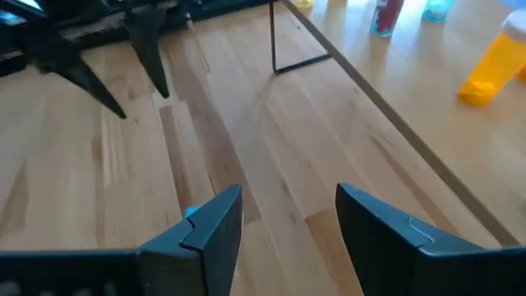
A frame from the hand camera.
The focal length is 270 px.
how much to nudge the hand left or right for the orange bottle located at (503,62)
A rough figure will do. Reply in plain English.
14 cm to the right.
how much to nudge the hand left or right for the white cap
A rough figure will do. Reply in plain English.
14 cm to the right.
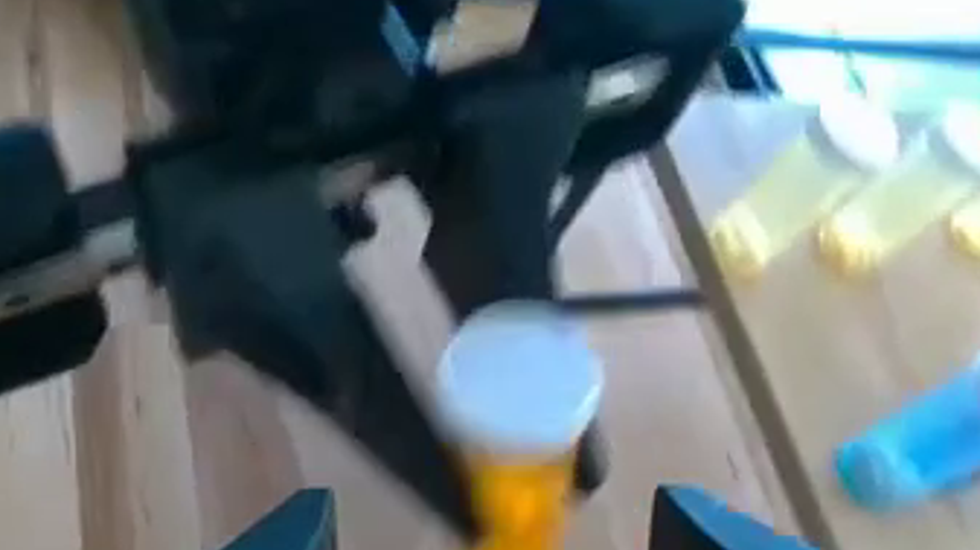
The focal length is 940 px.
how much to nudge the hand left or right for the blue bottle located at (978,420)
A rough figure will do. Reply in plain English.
13 cm to the right.
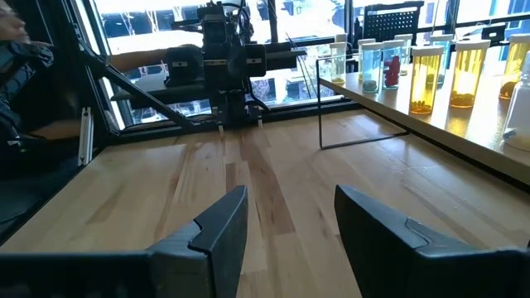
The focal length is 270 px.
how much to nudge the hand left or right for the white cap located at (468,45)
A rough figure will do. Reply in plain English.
17 cm to the right.
